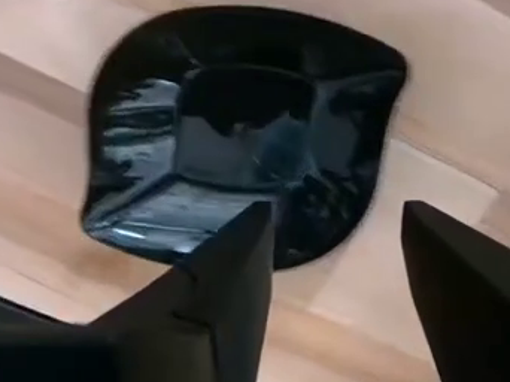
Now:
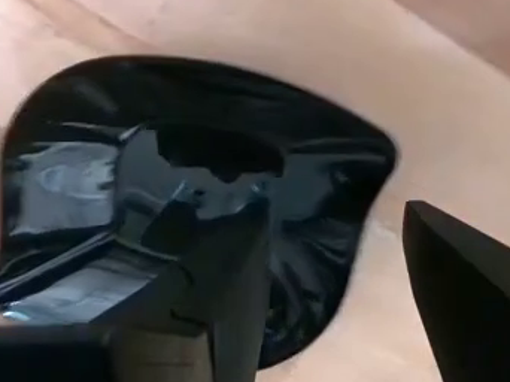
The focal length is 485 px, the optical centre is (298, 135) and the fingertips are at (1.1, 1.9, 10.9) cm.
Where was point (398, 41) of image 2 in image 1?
out of view
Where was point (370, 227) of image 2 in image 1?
[392, 143]
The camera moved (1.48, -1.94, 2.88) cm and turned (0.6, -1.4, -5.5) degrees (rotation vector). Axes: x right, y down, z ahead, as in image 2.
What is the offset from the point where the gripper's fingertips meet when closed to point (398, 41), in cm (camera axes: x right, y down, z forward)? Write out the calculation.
Same point in image 1: out of view, so can't triangulate
Depth ≈ 12.9 cm
Right of the camera = (x − centre x) × depth / focal length = (398 − 298) × 12.9 / 485 = 2.7 cm
Down from the camera = (y − centre y) × depth / focal length = (41 − 135) × 12.9 / 485 = -2.5 cm
From the fingertips = (right, down, depth) − fingertips = (2.7, -2.5, 12.9) − (1.1, 1.9, 10.9) = (1.6, -4.4, 2.0) cm
Would the fingertips close on that exact spot? no
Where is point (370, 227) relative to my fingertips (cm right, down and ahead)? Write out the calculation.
Same point in image 1: (392, 143)
Lens distortion: small
Without the rotation = (392, 143) rotated by (-0.6, 1.4, 5.5) degrees = (403, 158)
Shift in y = 158 − 227 = -69 px
Pixels from centre = 158 − 135 = 23 px
Depth = (focal length × move down − pixels from centre × move ahead) / shift = (485 × (-1.94) − 23 × 2.88) / (-69) = (-940.9 − 66.24) / (-69) = -1007.14 / (-69) = 14.6 cm
Right of the camera = (x − centre x) × depth / focal length = (370 − 298) × 14.6 / 485 = 2.2 cm
Down from the camera = (y − centre y) × depth / focal length = (227 − 135) × 14.6 / 485 = 2.8 cm
From the fingertips = (right, down, depth) − fingertips = (2.2, 2.8, 14.6) − (1.1, 1.9, 10.9) = (1.1, 0.9, 3.7) cm
Would the fingertips close on that exact spot? no
